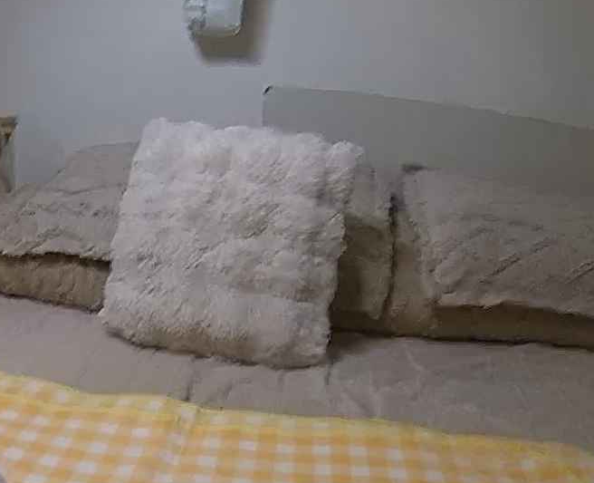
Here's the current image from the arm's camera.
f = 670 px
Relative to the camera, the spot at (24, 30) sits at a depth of 1423 mm.
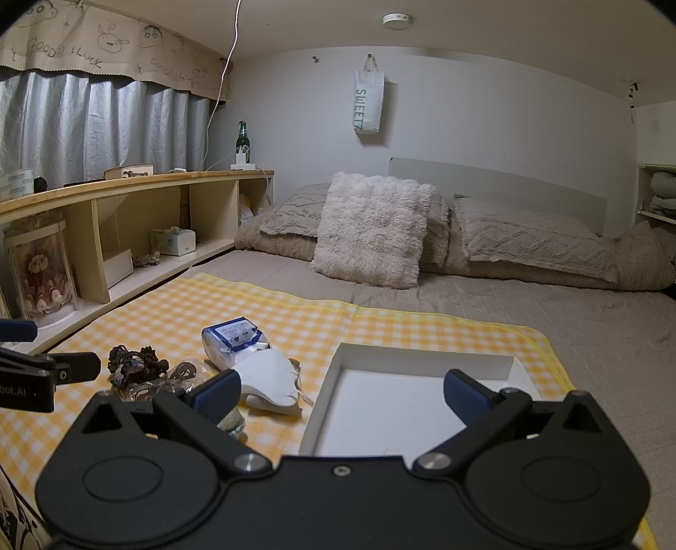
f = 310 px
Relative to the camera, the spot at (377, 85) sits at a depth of 1136 mm.
